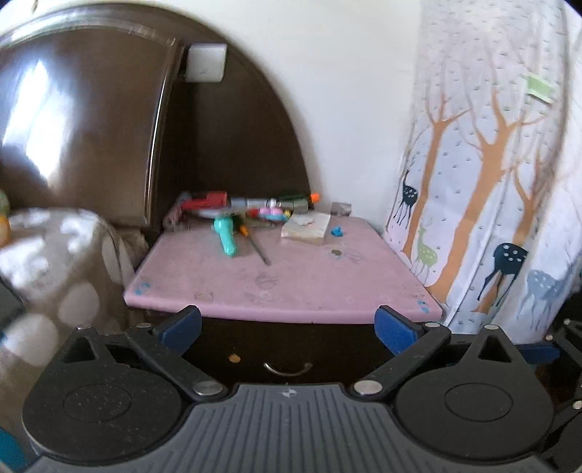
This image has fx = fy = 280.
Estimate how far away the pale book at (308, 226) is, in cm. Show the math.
Real size ≈ 8.6 cm
Endpoints: (286, 222), (327, 230)
Size in pixels = √((327 − 286)² + (230 − 222)²) = 42 px
Distance = focal length × real size / size in pixels = 280 × 8.6 / 42 = 57.3 cm
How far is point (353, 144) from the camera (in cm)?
63.4
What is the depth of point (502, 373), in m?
0.054
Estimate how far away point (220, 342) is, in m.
0.363
